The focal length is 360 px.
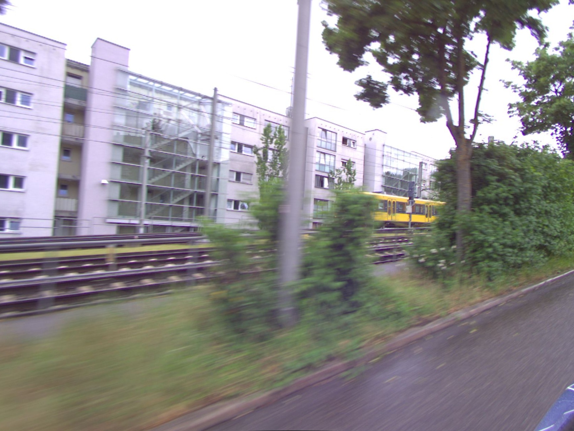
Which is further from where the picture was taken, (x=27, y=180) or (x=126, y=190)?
(x=126, y=190)

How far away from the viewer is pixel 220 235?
4.57 meters

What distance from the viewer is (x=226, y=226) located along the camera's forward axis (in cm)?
452

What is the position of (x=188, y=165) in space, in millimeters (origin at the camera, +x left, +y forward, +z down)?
(8866, 32289, -4346)

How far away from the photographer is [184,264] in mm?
6186

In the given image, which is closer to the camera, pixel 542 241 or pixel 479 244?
pixel 479 244

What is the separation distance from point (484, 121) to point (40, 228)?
27.3m

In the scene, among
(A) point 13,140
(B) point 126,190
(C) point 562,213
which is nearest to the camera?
(C) point 562,213

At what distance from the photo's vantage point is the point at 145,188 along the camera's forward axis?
93.6ft

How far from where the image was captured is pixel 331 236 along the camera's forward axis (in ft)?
15.8

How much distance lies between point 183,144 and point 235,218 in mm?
31012

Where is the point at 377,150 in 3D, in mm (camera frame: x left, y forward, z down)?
(-12204, 47628, -8403)

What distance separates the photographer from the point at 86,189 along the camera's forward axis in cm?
2583

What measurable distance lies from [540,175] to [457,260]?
12.9 feet

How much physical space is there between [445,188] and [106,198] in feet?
81.5

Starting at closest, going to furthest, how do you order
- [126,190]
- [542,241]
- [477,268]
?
[477,268] → [542,241] → [126,190]

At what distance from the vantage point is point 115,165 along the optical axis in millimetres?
26967

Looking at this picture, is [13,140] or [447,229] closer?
[447,229]

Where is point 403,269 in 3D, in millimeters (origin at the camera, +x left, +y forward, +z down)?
(-2482, 7534, 1102)

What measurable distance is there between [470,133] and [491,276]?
10.1ft

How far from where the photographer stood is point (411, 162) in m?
54.9

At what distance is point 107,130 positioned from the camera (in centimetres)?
2657

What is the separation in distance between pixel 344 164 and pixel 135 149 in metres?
25.4
